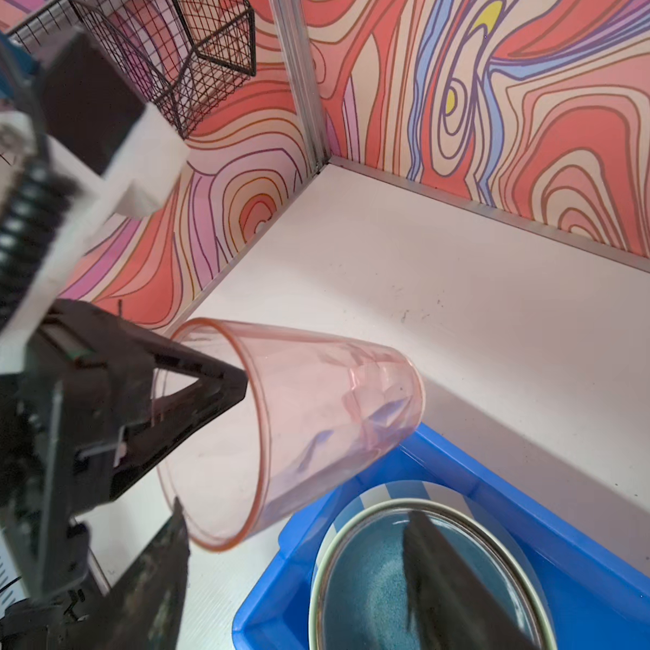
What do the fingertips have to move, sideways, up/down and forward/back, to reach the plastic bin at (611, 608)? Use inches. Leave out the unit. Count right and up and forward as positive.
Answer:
(11.0, -10.5, 4.6)
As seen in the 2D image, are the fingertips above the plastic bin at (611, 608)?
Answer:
yes
